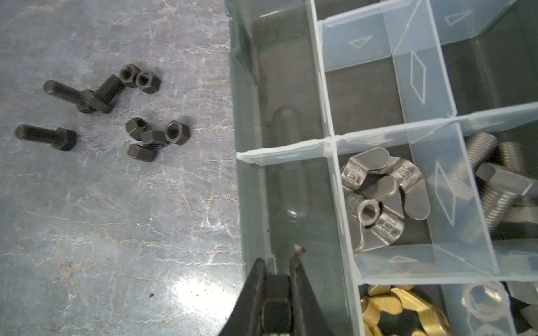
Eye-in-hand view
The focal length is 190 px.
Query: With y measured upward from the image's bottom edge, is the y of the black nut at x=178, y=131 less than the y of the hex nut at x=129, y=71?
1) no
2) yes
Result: 2) yes
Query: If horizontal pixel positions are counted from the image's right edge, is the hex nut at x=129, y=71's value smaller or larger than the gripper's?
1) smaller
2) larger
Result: 2) larger
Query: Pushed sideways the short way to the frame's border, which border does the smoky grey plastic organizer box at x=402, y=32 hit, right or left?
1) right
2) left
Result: 1) right
